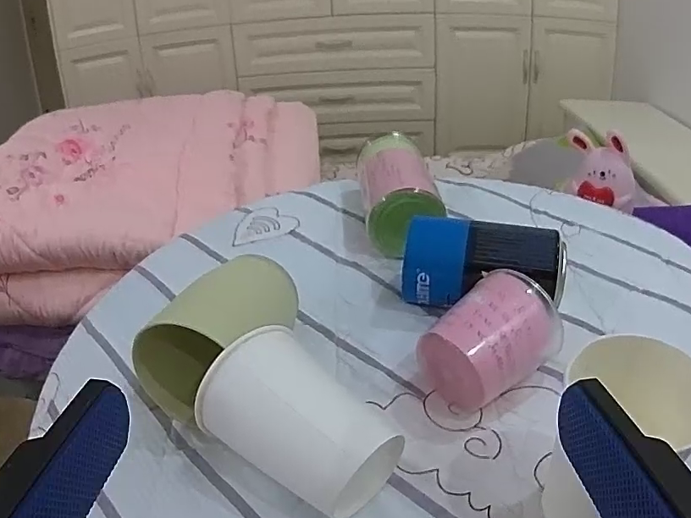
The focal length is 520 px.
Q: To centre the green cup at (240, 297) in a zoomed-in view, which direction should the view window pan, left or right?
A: Left.
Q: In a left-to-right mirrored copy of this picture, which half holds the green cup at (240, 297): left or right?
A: Right.
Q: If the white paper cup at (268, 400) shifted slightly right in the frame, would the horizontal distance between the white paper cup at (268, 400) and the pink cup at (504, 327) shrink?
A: Yes.
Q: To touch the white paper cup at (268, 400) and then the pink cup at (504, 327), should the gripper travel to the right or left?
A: Right.
